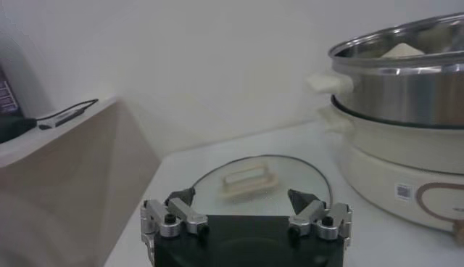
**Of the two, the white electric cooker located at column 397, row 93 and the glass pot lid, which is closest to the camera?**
the white electric cooker

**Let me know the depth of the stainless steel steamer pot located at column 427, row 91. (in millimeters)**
~231 mm

